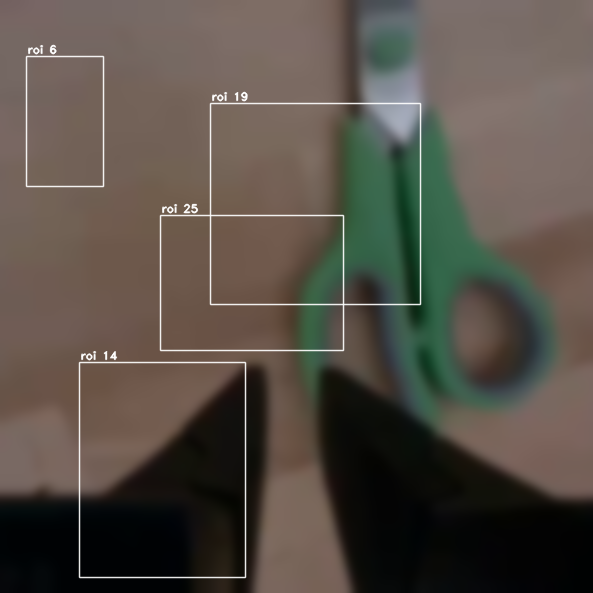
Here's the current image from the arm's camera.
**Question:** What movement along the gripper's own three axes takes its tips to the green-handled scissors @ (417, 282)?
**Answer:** right: 3.7 cm, up: 1.0 cm, forward: 4.4 cm

